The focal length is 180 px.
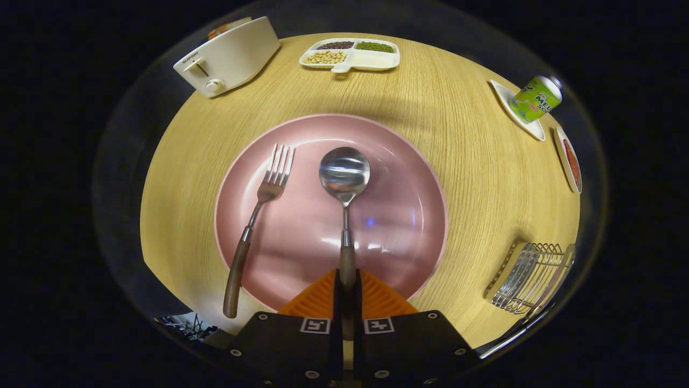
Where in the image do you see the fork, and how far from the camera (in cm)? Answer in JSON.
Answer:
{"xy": [257, 213], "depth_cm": 15.2}

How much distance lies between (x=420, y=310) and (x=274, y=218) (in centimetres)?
18.8

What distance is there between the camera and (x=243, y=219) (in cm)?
15.4

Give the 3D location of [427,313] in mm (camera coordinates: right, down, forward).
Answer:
(39, 65, 64)

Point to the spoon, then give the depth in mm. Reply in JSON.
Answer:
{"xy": [344, 183], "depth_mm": 147}

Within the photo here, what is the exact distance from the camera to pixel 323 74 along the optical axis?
19.4 centimetres

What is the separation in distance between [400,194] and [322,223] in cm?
7.7

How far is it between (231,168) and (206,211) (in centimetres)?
8.9

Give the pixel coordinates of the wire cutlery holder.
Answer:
(530, 277)

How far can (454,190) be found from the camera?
161 millimetres

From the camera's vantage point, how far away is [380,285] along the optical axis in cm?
11.0

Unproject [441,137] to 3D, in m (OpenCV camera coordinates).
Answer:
(0.105, -0.084, 0.171)

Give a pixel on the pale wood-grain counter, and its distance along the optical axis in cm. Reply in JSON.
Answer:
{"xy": [457, 178], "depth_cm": 16.3}

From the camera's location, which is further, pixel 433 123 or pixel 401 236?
pixel 433 123

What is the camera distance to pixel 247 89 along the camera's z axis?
7.76 inches

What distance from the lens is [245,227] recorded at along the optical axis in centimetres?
14.2

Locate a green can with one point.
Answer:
(535,98)

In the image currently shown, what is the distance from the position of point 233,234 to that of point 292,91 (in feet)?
0.719

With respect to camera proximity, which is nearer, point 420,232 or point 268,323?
point 268,323

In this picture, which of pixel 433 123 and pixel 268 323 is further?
pixel 433 123

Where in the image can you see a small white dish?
(530, 129)

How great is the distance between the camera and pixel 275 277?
0.490 feet

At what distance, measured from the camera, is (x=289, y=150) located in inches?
6.41
